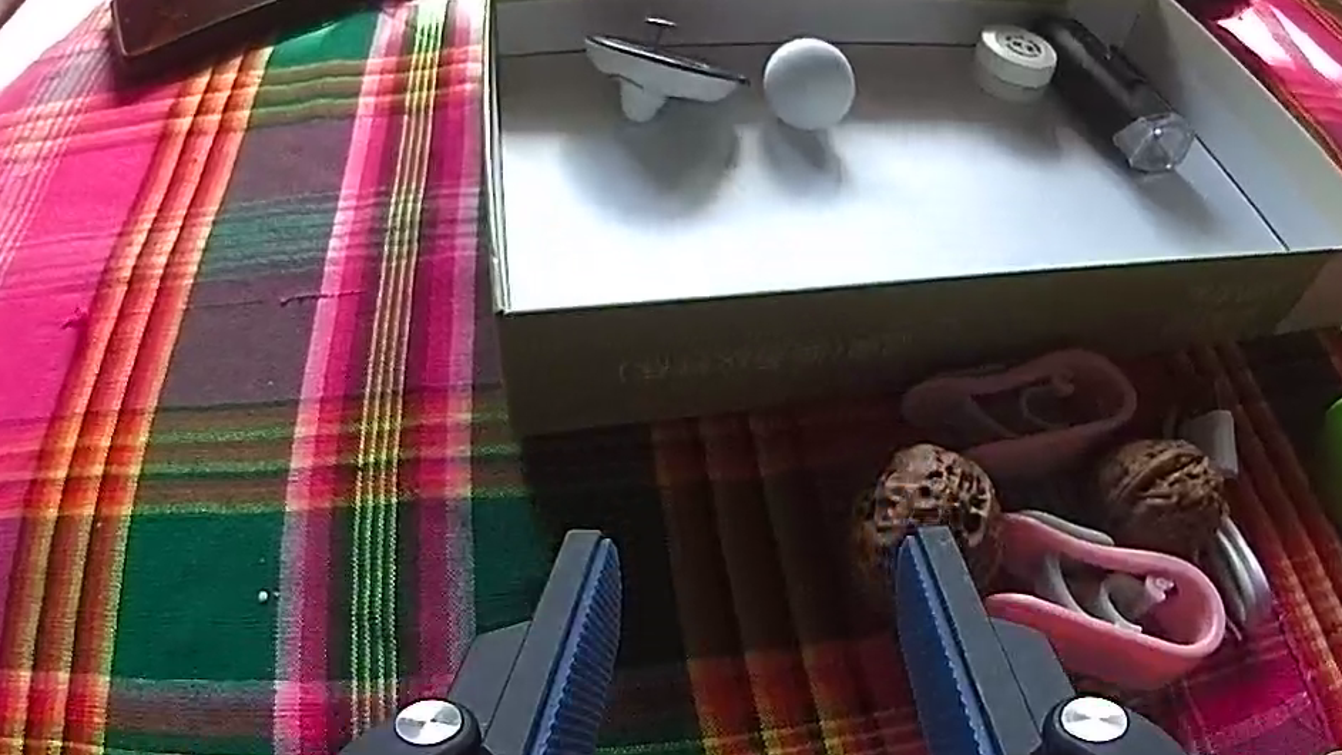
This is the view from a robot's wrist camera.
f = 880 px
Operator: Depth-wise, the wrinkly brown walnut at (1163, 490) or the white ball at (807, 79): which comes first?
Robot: The wrinkly brown walnut.
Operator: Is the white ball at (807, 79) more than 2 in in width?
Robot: No.
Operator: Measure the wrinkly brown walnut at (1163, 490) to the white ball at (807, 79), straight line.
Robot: Approx. 145 mm.
